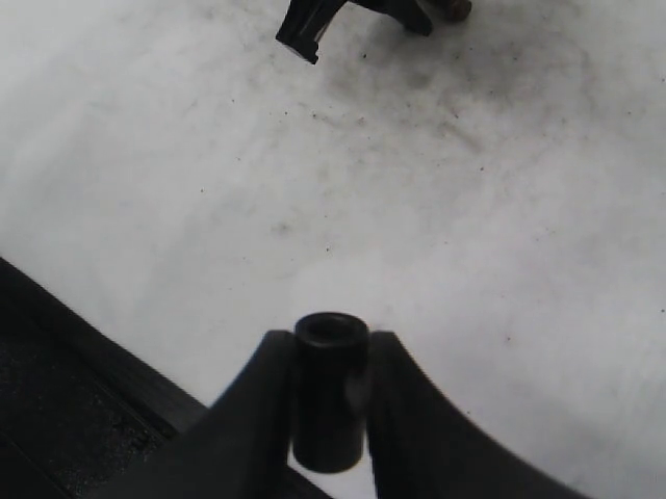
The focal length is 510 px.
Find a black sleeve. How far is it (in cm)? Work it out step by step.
Location: (331, 390)
Edges: (332, 312), (332, 473)
Span in pixels = 473 − 312 = 161 px
Real span ≈ 3.5 cm
Depth = focal length × real span / span in pixels = 510 × 3.5 / 161 = 11.1 cm
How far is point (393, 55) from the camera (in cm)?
35.0
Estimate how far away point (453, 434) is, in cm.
7.6
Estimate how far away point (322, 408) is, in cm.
10.8
